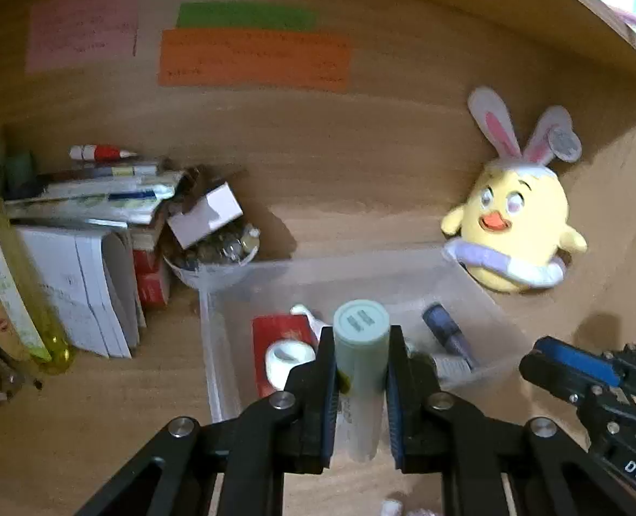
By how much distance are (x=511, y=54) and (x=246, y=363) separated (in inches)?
19.92

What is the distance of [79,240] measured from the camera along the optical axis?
0.203m

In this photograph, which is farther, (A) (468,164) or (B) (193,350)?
(A) (468,164)

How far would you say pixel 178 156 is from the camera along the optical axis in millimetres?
343

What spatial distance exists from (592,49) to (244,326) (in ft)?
1.608

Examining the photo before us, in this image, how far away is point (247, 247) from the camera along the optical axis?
0.350 m

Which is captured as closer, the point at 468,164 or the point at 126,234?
the point at 126,234

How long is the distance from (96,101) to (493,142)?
1.653 ft

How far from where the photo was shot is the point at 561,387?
128 millimetres

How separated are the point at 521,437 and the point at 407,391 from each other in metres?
0.033

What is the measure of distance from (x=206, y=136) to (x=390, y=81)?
22.1cm

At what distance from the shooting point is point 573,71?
0.319 meters

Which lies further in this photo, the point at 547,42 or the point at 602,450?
the point at 547,42

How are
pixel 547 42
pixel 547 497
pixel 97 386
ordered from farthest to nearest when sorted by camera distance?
pixel 547 42
pixel 97 386
pixel 547 497

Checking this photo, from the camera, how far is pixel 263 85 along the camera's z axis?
1.057 ft

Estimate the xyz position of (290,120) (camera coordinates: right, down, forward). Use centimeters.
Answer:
(-3.5, -15.4, 35.2)

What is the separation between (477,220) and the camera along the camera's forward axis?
15.72 inches

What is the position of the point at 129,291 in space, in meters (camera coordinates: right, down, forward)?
(-0.178, 0.031, 0.277)

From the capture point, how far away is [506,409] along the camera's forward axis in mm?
266

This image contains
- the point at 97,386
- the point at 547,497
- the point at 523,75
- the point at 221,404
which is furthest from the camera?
the point at 523,75

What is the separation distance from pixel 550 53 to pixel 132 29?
21.87 inches

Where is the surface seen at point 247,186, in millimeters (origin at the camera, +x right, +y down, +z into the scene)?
(-86, -85, 386)

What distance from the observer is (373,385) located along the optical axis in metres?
0.097
